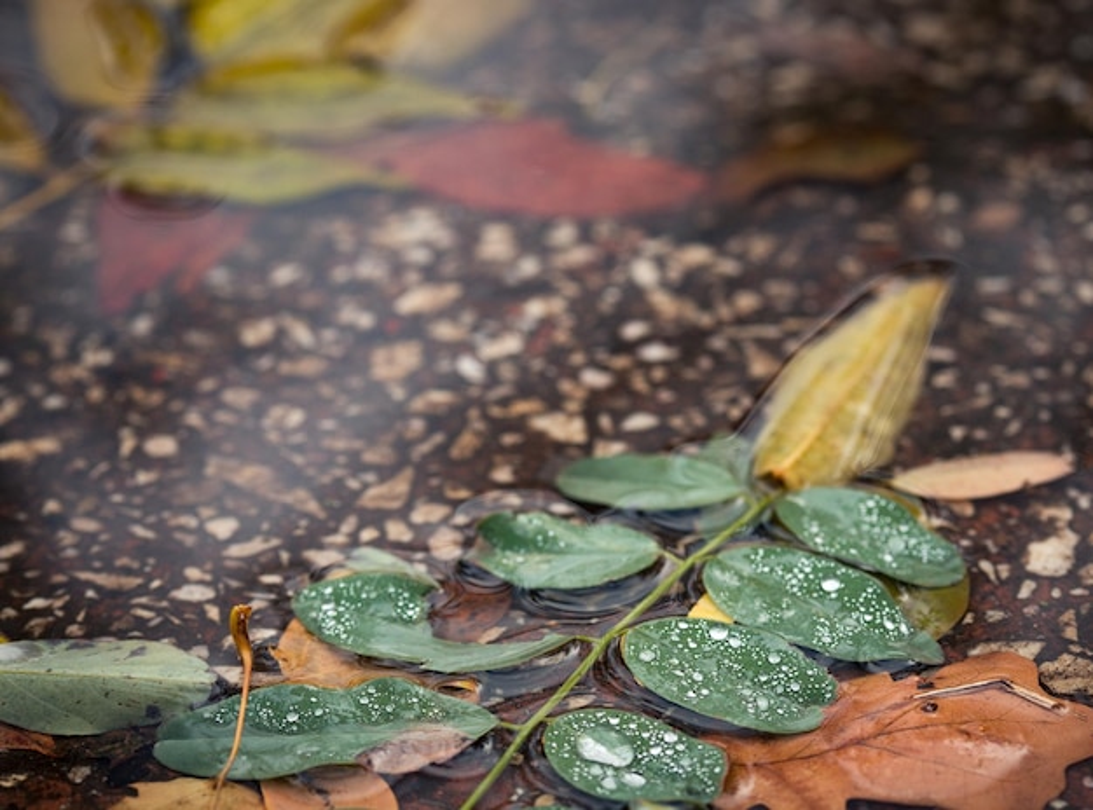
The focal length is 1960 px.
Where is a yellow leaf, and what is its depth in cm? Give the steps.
Pixel: (315, 102)
Opposite edges: (178, 98), (482, 109)
Apparent size = √((482 − 178)² + (109 − 98)²) = 304 px
True size ≈ 6.4 cm
Depth = focal length × true size ÷ apparent size = 1960 × 6.4 ÷ 304 = 41.3 cm
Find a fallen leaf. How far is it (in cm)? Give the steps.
Pixel: (531, 171)
Opposite edges: (339, 151), (699, 189)
Apparent size = √((699 − 339)² + (189 − 151)²) = 362 px
True size ≈ 7.6 cm
Depth = focal length × true size ÷ apparent size = 1960 × 7.6 ÷ 362 = 41.1 cm
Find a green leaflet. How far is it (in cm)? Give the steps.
Pixel: (315, 727)
Opposite edges: (154, 751), (489, 713)
Apparent size = √((489 − 154)² + (751 − 713)²) = 337 px
True size ≈ 4.8 cm
Depth = focal length × true size ÷ apparent size = 1960 × 4.8 ÷ 337 = 27.9 cm
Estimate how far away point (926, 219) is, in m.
0.395
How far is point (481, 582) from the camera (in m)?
0.312
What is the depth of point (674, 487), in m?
0.319
